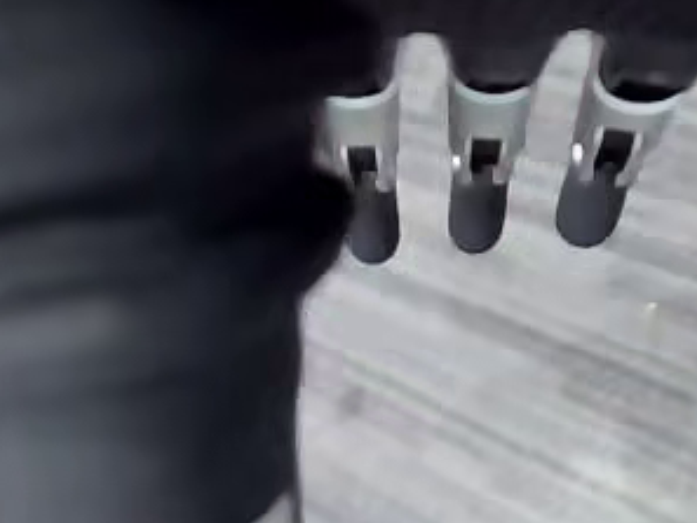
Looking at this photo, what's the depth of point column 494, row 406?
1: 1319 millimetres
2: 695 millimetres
2
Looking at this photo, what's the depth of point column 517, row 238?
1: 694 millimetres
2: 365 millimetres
1
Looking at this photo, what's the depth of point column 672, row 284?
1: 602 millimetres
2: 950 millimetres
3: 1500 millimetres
1
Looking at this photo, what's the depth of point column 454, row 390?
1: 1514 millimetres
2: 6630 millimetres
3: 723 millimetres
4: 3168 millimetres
3
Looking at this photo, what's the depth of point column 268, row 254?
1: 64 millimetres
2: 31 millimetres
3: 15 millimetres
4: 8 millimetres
1
